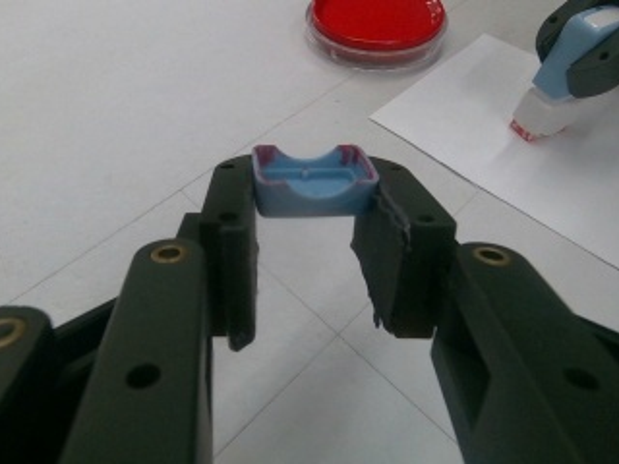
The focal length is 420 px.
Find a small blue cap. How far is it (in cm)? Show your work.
Pixel: (314, 184)
Opposite edges: (315, 159), (315, 215)
Span in the image = 215 - 159 = 56 px
True span ≈ 1.2 cm
Depth = focal length * true span / span in the image = 420 * 1.2 / 56 = 9.0 cm
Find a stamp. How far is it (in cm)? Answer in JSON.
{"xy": [552, 87], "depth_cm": 17.4}
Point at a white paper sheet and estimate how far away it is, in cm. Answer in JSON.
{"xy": [567, 184], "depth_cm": 18.0}
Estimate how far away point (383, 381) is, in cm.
13.6
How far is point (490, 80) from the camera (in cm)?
22.3
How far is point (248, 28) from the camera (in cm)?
26.0
